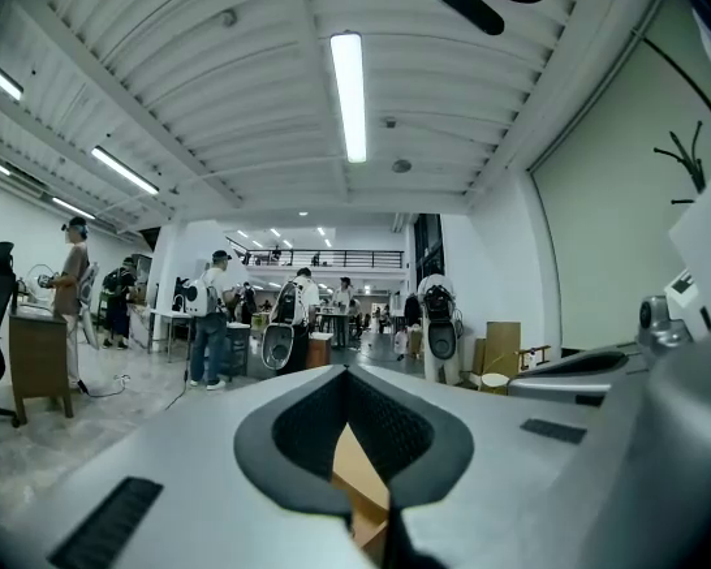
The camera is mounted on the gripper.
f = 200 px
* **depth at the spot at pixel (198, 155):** 1.84 metres
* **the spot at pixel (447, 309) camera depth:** 2.22 metres
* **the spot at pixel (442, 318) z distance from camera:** 2.21 metres
